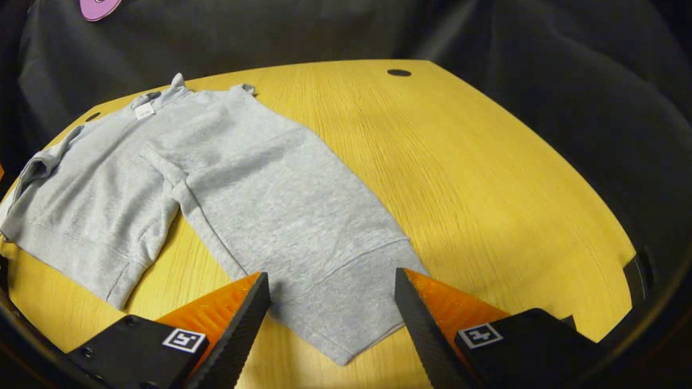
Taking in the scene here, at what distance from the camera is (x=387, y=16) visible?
51.9cm

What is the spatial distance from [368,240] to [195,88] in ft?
2.020

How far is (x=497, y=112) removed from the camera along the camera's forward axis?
37.8cm

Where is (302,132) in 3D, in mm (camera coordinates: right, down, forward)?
(-53, -85, 298)

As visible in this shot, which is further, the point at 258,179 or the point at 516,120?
the point at 516,120

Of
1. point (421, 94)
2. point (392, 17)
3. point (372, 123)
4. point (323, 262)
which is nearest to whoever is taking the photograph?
point (323, 262)

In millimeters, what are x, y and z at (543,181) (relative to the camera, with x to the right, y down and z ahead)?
(250, -9, 248)

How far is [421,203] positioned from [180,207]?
23.5 cm

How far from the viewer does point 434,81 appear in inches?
19.44

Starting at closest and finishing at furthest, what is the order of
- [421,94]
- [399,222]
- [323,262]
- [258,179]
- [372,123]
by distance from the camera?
[323,262] → [399,222] → [258,179] → [372,123] → [421,94]

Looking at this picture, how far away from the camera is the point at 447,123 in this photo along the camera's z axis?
0.343 m

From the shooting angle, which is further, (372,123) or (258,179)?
(372,123)

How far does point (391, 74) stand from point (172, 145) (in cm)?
47.9

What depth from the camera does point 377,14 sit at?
513 mm

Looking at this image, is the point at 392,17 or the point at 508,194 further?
the point at 392,17

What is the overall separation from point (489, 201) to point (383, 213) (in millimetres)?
115

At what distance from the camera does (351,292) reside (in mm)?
162

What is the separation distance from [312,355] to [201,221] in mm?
159

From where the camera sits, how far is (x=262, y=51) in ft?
1.848

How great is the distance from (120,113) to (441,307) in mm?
723

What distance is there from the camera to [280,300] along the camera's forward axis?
0.522 ft

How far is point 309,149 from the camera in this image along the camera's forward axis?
279 millimetres

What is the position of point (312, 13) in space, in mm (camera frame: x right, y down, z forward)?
(-80, -527, 493)
